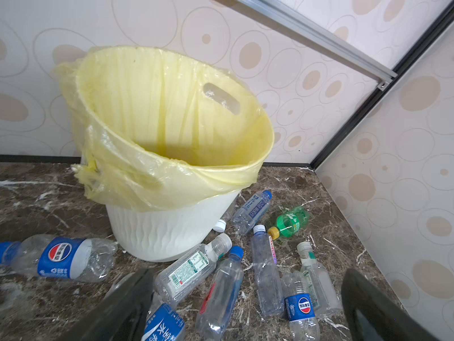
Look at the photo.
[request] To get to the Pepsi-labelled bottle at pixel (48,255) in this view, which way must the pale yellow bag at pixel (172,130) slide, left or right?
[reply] left
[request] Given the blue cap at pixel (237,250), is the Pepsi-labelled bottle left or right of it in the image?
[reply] left
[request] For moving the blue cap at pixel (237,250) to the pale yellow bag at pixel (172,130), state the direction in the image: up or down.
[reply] up
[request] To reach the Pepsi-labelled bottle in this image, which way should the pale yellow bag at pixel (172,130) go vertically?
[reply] down
